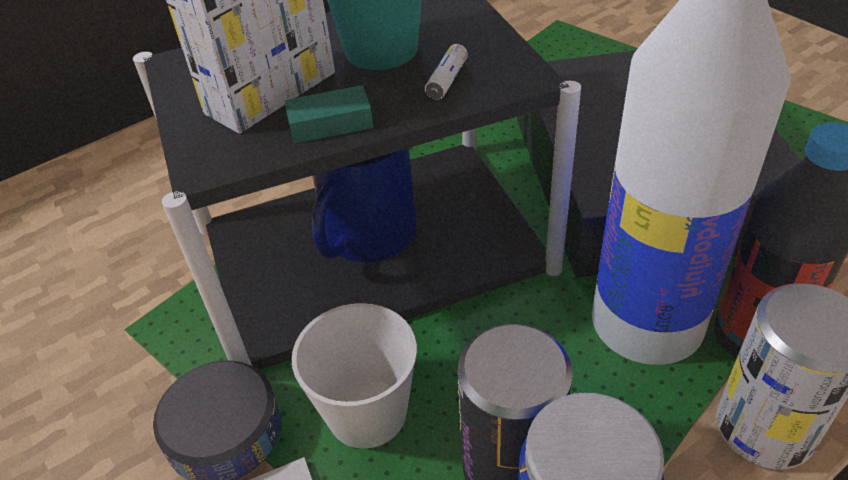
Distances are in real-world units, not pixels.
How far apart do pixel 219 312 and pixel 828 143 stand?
405 millimetres

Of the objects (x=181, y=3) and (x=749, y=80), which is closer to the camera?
(x=749, y=80)

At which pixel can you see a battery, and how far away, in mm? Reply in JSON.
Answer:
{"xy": [446, 72], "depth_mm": 506}

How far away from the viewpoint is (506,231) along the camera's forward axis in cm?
65.9

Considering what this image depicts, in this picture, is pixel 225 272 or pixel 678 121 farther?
pixel 225 272

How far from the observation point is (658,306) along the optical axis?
0.519 meters

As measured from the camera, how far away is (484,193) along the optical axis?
2.282 ft

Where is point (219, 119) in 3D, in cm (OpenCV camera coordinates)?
(-13.8, -8.1, 50.0)

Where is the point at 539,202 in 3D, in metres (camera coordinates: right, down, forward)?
(0.109, -0.035, 0.700)

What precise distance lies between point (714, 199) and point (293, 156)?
0.260 metres

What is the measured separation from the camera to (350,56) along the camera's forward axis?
0.539 metres

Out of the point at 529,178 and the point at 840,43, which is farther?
the point at 840,43

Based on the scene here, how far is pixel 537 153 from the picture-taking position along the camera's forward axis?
712mm

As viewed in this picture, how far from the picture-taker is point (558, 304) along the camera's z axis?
613mm

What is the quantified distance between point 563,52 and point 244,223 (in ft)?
1.429

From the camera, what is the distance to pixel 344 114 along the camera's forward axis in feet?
1.562

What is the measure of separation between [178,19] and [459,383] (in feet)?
0.913

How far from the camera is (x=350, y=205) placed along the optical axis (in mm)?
596

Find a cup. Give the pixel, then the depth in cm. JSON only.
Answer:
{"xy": [357, 371], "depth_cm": 56.1}
